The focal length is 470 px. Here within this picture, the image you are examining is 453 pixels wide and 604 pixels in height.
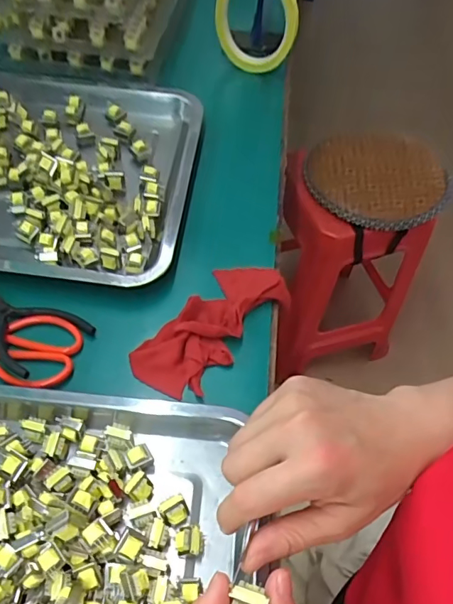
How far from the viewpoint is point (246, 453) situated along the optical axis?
242mm

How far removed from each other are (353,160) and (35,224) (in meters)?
0.719

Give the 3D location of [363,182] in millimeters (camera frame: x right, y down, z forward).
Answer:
(256, -205, 1008)

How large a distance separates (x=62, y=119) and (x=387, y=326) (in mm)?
888

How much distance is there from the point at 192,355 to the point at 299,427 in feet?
0.588

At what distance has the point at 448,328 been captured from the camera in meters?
1.625

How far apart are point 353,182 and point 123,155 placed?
0.570m

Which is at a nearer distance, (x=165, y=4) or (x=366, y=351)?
(x=165, y=4)

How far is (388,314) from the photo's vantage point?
1.183 metres

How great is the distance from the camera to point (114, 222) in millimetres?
482

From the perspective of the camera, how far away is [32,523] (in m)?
0.278

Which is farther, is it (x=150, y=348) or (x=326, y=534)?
(x=150, y=348)

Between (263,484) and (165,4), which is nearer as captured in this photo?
(263,484)

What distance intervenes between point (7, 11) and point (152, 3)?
0.559 ft

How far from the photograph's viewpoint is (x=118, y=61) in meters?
0.638

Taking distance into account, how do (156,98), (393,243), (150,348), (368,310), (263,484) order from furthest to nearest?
(368,310), (393,243), (156,98), (150,348), (263,484)

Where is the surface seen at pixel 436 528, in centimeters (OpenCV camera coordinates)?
(10.2, 11.0, 21.5)

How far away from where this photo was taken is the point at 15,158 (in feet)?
1.793

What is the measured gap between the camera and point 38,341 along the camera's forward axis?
0.407m

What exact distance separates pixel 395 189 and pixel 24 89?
2.219 ft

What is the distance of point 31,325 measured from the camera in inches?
16.07

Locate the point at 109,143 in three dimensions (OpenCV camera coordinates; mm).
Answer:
(-125, -155, 545)

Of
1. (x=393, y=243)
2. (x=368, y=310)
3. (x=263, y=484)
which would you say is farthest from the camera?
(x=368, y=310)
